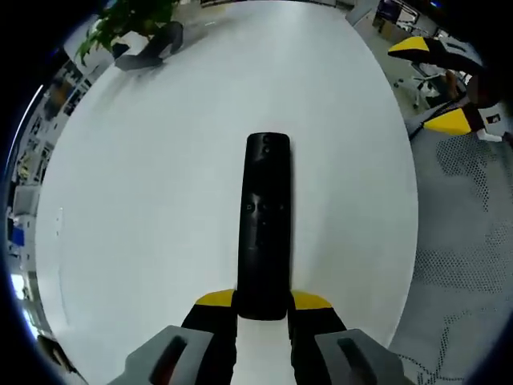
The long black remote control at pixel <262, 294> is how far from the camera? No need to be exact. Roughly 4 inches.
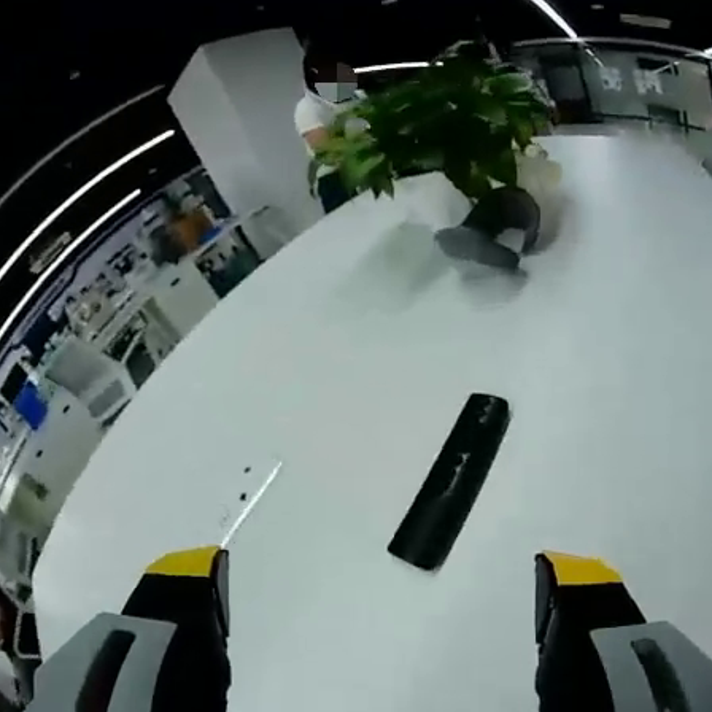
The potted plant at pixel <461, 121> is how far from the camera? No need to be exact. Roughly 12 inches.
